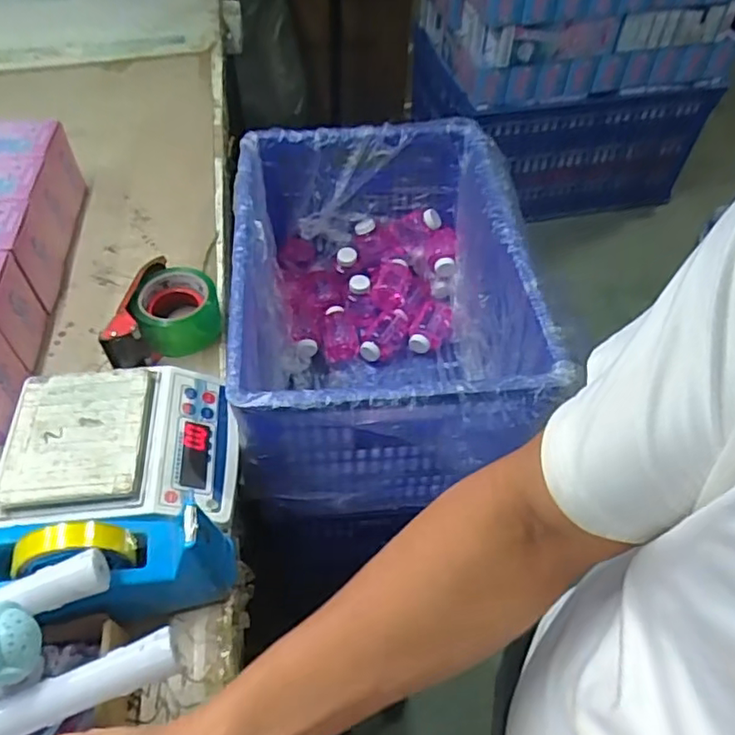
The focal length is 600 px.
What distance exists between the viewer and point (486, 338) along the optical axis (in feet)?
2.75

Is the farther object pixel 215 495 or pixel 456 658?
pixel 215 495

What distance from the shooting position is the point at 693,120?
1951mm

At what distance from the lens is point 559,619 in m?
0.38

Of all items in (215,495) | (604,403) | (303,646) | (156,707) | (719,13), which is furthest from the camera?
(719,13)

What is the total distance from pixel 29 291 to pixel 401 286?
54.0 centimetres

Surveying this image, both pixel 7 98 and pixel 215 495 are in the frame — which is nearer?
pixel 215 495

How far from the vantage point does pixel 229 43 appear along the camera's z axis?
4.409 ft

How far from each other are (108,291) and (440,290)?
52.4cm

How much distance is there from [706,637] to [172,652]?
356mm

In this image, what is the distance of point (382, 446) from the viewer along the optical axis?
0.68 metres

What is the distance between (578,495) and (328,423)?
373mm

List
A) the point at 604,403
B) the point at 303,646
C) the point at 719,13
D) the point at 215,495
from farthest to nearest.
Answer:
the point at 719,13 → the point at 215,495 → the point at 303,646 → the point at 604,403

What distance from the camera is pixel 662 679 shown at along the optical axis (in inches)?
10.99

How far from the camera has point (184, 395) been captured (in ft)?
2.12

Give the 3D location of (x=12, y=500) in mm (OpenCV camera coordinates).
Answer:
(-321, 120, 546)

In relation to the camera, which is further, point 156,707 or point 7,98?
point 7,98

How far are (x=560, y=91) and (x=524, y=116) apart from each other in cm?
11.9

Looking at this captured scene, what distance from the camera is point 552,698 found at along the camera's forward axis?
34.5 cm

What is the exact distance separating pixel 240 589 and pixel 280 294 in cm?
45.9

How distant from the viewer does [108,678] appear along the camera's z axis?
430 millimetres

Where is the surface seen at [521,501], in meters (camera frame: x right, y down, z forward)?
(0.084, 0.073, 0.327)

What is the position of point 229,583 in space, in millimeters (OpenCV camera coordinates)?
(-127, 200, 558)
